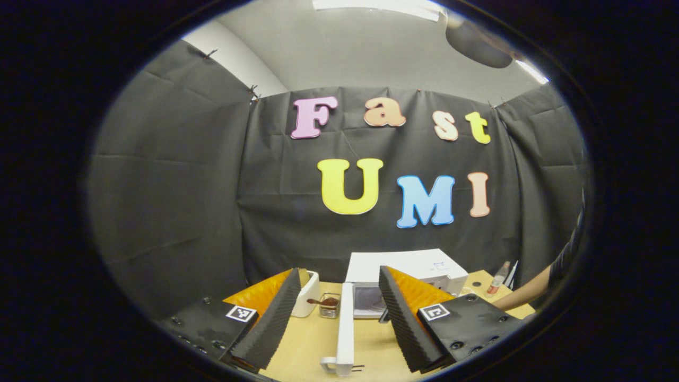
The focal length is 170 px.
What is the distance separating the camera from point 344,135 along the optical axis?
93.1 centimetres

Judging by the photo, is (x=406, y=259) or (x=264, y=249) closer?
(x=406, y=259)

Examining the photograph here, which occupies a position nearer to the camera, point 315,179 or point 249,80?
point 315,179

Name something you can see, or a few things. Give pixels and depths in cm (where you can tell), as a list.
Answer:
- small glass jar (329, 310)
- small bottle (496, 280)
- white microwave oven (408, 263): 56.3 cm
- white toaster (307, 292): 53.5 cm

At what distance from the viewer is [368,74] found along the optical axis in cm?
184.4

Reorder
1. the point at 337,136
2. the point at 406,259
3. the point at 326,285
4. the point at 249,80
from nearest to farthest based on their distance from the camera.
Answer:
the point at 406,259, the point at 326,285, the point at 337,136, the point at 249,80

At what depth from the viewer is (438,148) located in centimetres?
87.2

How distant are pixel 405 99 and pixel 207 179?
133.9 centimetres

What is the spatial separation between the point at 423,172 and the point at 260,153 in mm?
973

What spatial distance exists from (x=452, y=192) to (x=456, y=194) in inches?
1.24

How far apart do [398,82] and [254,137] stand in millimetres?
2260

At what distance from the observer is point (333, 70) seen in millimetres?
1851

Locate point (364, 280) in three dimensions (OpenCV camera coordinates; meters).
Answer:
(0.081, 0.313, 0.475)

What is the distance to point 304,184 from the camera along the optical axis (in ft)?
2.953

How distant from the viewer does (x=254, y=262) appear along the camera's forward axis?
0.899 m

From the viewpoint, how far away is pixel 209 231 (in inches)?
26.06

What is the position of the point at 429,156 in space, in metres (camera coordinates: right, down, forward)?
(0.535, -0.255, 0.873)

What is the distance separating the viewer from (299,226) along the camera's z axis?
877mm
